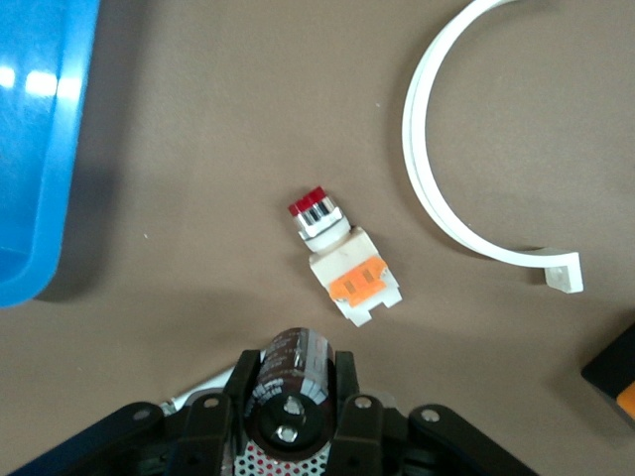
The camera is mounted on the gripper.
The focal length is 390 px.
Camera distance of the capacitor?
About 5 in
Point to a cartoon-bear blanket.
Cartoon-bear blanket not visible
